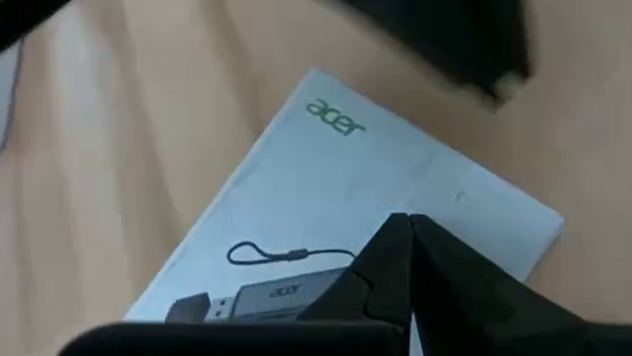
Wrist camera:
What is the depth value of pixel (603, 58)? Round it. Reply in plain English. Around 10 cm.
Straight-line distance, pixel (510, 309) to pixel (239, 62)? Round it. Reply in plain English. Straight line: 12 cm.
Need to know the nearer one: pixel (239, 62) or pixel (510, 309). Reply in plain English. That would be pixel (510, 309).
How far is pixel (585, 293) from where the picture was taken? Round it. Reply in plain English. Around 9 cm.
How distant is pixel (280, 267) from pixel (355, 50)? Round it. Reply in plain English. Looks like 7 cm.
